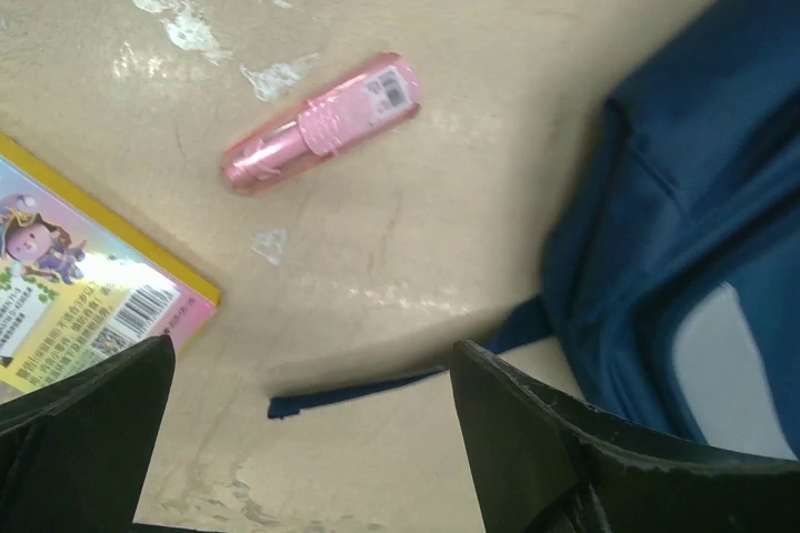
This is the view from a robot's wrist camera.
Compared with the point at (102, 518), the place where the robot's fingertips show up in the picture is higher.
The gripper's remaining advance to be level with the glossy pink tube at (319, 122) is 8.8cm.
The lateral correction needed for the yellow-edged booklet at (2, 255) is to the left.
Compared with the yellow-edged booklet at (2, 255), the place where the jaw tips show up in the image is lower.
